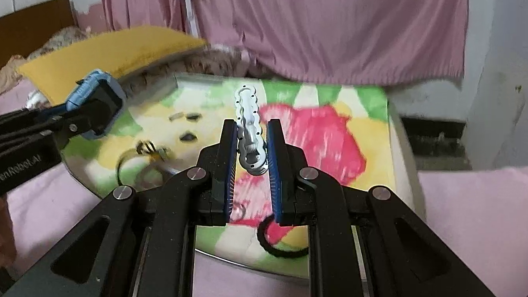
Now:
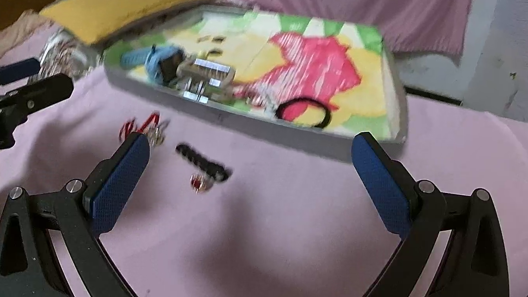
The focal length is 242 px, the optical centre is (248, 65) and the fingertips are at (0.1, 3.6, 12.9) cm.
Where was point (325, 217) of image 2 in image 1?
out of view
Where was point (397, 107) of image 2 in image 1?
[409, 193]
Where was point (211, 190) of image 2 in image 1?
out of view
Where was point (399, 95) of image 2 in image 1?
[411, 175]
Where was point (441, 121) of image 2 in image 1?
[462, 194]
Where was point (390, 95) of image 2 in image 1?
[401, 178]
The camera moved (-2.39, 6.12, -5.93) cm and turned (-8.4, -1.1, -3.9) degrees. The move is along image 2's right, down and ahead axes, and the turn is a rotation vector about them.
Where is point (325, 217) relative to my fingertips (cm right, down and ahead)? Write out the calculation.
Match in image 1: out of view, so can't triangulate
Depth: about 14.5 cm
Right of the camera: about 5.7 cm
Down from the camera: about 11.1 cm
Offset = (right, down, depth) - fingertips = (5.7, 11.1, 14.5) - (0.1, 3.6, 12.9) = (5.6, 7.5, 1.6) cm
Would closing now pinch that exact spot? no
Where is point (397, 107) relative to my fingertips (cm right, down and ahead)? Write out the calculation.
Match in image 1: (409, 193)
Lens distortion: too large to triangulate
Depth: about 21.2 cm
Right of the camera: about 15.3 cm
Down from the camera: about 4.3 cm
Offset = (right, down, depth) - fingertips = (15.3, 4.3, 21.2) - (0.1, 3.6, 12.9) = (15.2, 0.7, 8.3) cm
Would closing now pinch that exact spot? no
